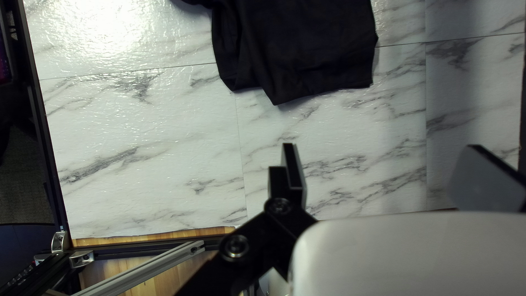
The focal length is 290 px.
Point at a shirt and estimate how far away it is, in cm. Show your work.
Position in the image: (306, 49)
Edges: (214, 52), (374, 52)
Apparent size = 374 - 214 = 160 px
Actual size: about 24.8 cm
Depth = focal length * actual size / apparent size = 290 * 24.8 / 160 = 45.0 cm
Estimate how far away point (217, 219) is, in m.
0.494
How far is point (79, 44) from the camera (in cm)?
44.8
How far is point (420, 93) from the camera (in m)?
0.464
